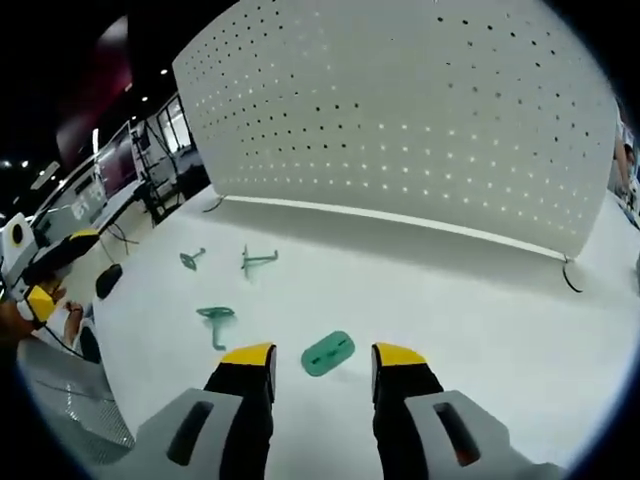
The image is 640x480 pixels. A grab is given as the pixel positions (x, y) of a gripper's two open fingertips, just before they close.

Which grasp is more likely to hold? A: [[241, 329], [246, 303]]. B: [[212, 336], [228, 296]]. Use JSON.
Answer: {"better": "B", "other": "misses"}

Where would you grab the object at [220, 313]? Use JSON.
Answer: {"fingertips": [[212, 328], [219, 304]]}

